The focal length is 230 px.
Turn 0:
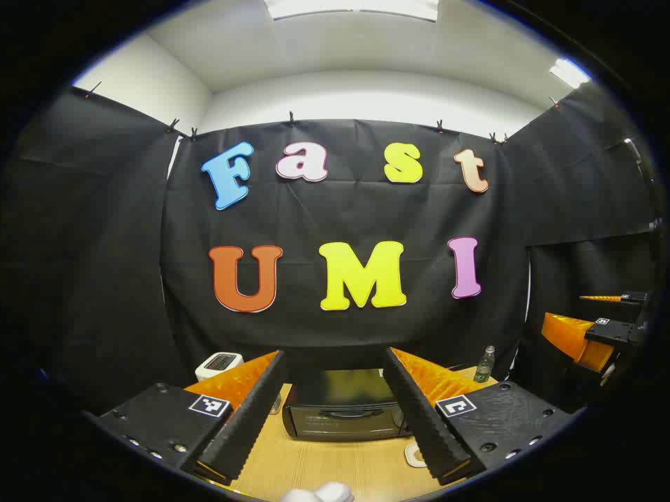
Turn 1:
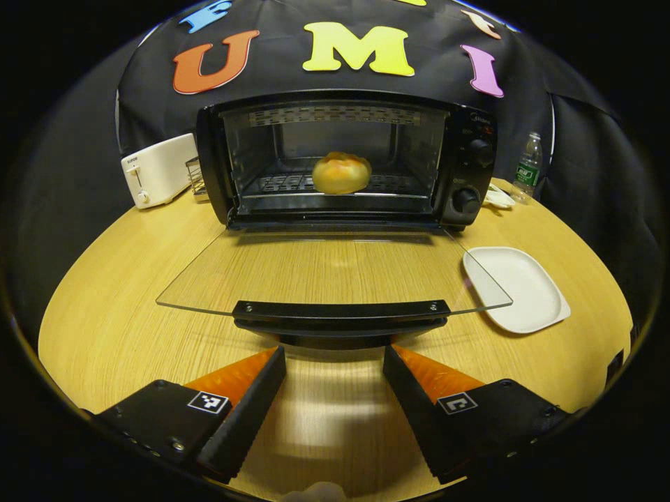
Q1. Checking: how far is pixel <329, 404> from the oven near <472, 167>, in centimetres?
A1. around 27.8 cm

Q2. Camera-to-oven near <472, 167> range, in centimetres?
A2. around 19.1 cm

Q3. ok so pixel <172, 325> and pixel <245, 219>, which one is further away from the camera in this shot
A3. pixel <245, 219>

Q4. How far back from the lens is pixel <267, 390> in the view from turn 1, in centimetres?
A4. around 9.7 cm

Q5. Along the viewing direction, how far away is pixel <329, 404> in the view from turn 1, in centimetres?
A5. around 11.5 cm

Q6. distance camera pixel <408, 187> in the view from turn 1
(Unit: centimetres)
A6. around 28.3 cm

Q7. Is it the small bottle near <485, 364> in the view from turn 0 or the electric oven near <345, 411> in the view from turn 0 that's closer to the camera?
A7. the electric oven

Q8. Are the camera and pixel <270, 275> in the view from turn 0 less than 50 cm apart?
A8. no

